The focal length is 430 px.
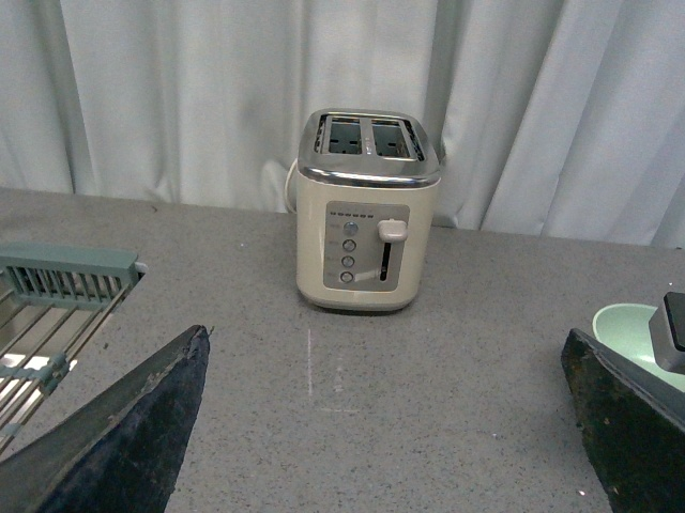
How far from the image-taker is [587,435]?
0.291ft

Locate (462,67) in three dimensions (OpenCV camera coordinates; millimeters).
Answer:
(162, -262, 570)

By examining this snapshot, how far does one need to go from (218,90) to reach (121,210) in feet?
0.891

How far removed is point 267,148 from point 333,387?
1.379 ft

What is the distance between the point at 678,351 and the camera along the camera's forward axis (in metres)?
0.267

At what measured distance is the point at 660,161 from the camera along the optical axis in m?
0.634

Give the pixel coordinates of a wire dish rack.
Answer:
(64, 282)

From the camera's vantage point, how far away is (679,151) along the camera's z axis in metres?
0.622

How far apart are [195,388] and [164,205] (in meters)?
0.723

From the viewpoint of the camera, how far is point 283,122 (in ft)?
2.199

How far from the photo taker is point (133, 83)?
2.080 feet

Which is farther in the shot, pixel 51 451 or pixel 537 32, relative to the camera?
pixel 537 32

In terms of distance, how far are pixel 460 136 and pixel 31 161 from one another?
0.708m

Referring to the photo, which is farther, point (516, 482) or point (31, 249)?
point (31, 249)

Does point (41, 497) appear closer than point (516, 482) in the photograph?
Yes

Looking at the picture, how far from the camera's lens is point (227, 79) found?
2.013 ft

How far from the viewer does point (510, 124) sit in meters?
0.634

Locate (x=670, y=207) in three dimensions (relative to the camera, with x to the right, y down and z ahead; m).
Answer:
(0.536, -0.090, 0.690)
